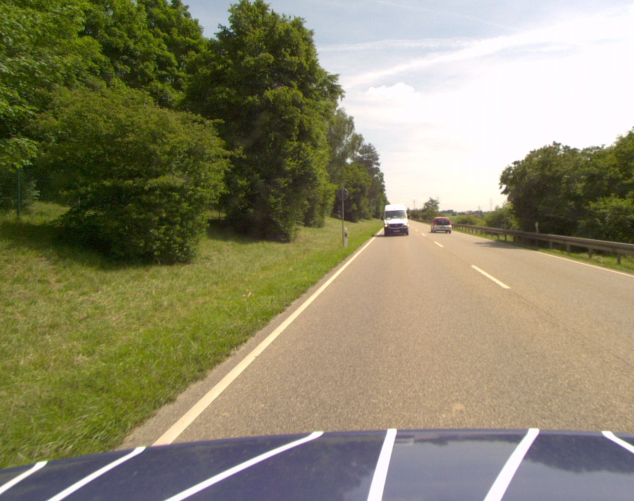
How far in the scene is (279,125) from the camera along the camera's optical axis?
27.2 meters

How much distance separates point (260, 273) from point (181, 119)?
5836 mm

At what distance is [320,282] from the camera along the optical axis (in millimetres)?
11120

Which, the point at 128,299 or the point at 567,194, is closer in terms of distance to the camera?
the point at 128,299

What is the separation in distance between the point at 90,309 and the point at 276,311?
417 centimetres

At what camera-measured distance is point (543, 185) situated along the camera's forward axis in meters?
20.7

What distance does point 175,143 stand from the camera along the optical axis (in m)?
13.7

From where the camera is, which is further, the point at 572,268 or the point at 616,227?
the point at 616,227

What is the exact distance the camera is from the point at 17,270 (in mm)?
11201

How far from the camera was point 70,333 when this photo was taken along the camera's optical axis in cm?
794

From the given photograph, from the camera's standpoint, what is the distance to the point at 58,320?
8655 mm

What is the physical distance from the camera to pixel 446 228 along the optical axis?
112ft

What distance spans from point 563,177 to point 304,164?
14349mm

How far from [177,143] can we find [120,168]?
1.63m

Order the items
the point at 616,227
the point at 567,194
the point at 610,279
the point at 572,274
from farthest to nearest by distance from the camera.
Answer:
the point at 567,194 > the point at 616,227 > the point at 572,274 > the point at 610,279

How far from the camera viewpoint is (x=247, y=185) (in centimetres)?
2160

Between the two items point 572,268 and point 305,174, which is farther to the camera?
point 305,174

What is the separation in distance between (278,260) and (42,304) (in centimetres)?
976

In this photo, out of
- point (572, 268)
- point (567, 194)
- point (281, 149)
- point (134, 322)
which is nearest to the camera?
point (134, 322)

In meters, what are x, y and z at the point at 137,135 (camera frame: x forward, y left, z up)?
(12.57, 4.81, 3.25)

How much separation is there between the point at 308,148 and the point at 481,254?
46.6 feet

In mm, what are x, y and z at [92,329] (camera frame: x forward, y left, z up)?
(8266, 3770, -1335)

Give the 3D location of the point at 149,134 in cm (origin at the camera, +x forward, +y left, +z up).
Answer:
(1319, 473, 344)
